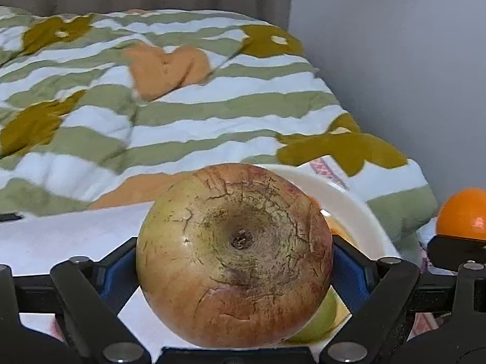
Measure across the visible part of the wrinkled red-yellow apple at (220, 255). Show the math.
True size ≈ 6.4 cm
Opposite edges: (136, 255), (331, 255)
Size in the image = 331 − 136 = 195 px
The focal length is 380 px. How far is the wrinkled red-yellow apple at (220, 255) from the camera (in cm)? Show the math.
Distance = focal length × true size / size in the image = 380 × 6.4 / 195 = 12.5 cm
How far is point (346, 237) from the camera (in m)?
0.366
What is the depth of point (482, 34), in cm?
61.8
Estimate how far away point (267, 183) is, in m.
0.128
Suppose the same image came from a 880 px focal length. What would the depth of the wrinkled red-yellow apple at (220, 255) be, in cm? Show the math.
Distance = focal length × true size / size in the image = 880 × 6.4 / 195 = 28.9 cm
